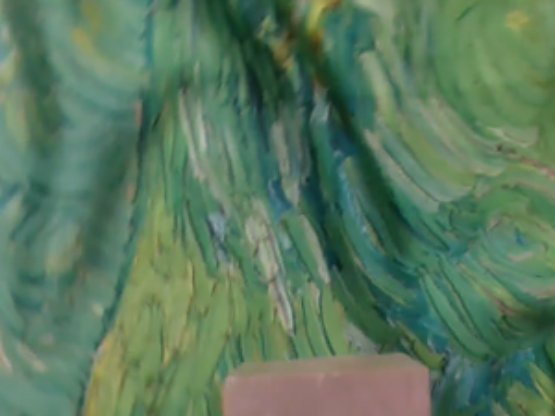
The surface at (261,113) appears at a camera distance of 38.7 cm.
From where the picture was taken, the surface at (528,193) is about 38.6 cm away.
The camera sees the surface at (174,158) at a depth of 38.7 cm.
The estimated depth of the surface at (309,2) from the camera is 39.2 cm.
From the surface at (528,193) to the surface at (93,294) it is 20.5 cm.
